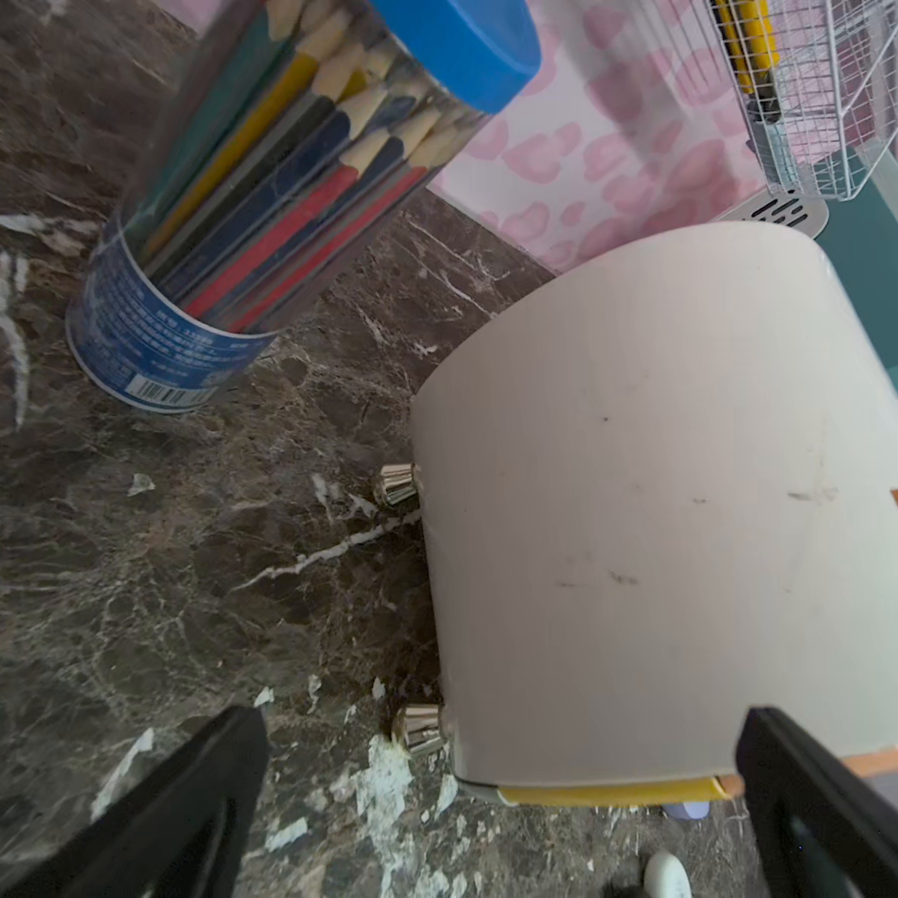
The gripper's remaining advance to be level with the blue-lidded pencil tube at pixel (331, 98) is 9.3 centimeters.
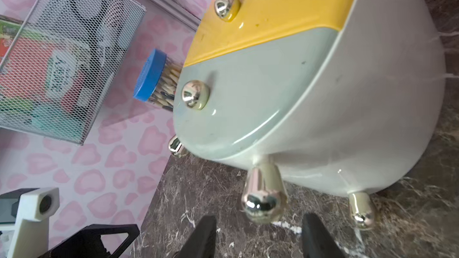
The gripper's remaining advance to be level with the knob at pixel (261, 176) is 1.7 centimeters.
